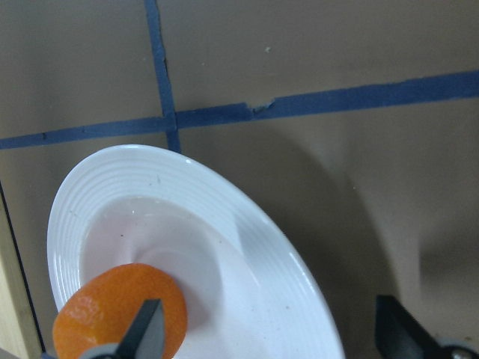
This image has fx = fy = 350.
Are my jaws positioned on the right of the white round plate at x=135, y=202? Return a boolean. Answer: true
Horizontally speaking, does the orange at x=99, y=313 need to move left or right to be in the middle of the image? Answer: right
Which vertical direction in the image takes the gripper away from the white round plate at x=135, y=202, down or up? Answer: down
